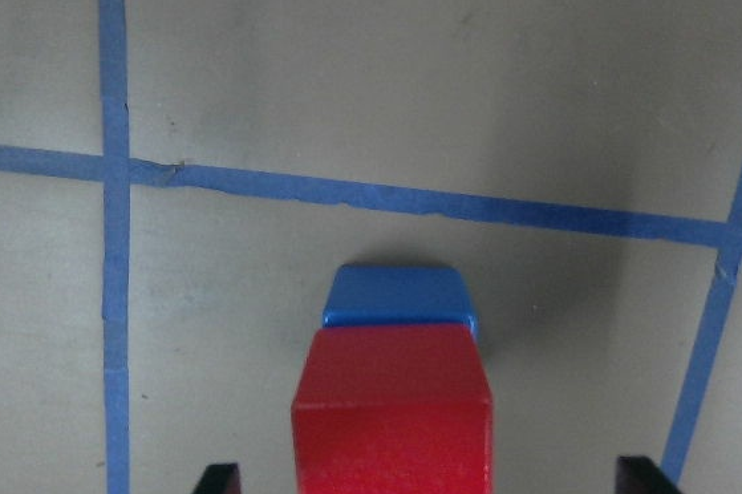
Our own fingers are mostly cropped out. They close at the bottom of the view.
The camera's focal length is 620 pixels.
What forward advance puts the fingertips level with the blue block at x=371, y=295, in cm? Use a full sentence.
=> In the pointing direction, the distance still to close between the jaws and the blue block at x=371, y=295 is 5.3 cm.
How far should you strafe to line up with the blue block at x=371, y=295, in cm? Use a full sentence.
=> The sideways correction needed to align the end effector with the blue block at x=371, y=295 is 1.4 cm left.
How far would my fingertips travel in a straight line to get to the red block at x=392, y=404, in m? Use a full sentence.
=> The Euclidean distance from the gripper fingertips to the red block at x=392, y=404 is 0.023 m.
